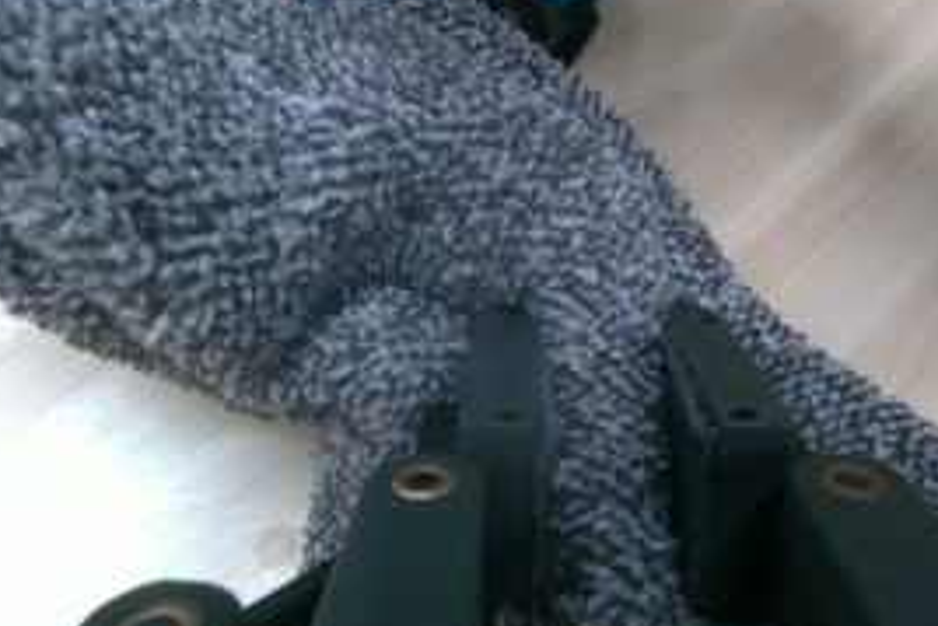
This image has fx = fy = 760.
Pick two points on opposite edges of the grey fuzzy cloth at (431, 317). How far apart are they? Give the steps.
Real span ≈ 6.2 cm
Edge pixels: (322, 444), (611, 111)
Apparent span = √((611 - 322)² + (444 - 111)²) = 441 px
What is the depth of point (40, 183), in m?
0.076
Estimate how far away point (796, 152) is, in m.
0.163
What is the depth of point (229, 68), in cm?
8.6
